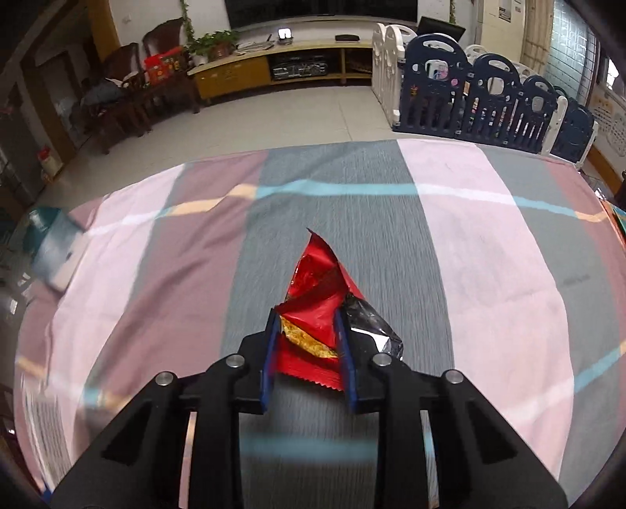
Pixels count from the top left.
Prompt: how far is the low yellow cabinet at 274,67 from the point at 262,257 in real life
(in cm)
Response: ~196.1 centimeters

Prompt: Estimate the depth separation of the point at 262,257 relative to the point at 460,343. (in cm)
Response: It's 5.1 centimeters deeper.

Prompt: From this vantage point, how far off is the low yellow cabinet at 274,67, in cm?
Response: That's 145.7 centimeters.

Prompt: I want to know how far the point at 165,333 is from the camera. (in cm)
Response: It's about 14.9 centimeters away.

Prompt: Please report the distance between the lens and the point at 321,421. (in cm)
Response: The camera is 11.4 centimeters from the point at 321,421.

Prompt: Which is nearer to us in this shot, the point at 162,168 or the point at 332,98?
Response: The nearer one is the point at 162,168.

